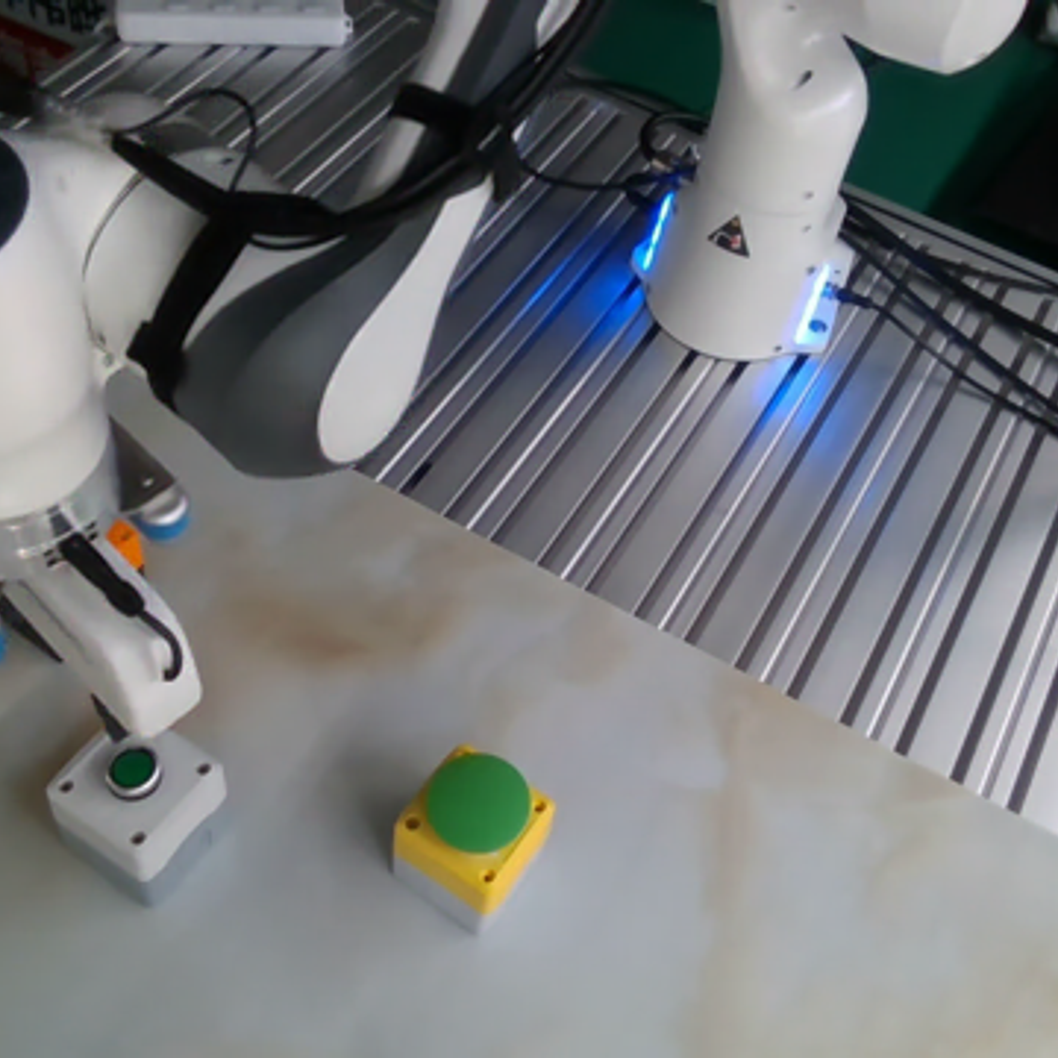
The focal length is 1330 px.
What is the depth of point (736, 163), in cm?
100.1
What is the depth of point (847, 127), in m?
0.972
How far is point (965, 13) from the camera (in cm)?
83.0
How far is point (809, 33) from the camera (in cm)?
95.9
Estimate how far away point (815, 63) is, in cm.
95.7
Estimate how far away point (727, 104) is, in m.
0.984
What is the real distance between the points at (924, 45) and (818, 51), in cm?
11.9
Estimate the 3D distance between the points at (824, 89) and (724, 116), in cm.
7.6
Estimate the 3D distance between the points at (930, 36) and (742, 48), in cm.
14.3
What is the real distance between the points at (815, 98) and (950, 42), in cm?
12.4
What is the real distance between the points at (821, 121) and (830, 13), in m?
0.089
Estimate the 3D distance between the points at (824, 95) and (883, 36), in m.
0.089
